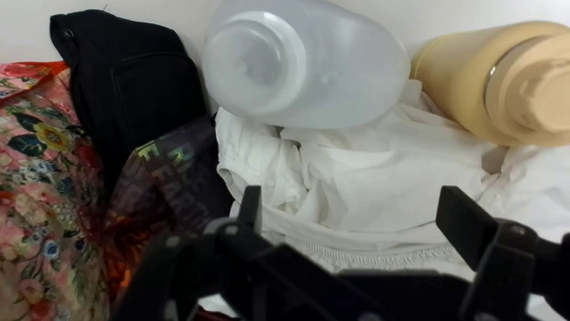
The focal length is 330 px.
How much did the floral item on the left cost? Can't tell from the photo
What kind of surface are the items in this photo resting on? The items are on a plain white surface.
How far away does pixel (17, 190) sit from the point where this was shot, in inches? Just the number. 13.1
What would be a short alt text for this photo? Gripper above fabrics and two bottles
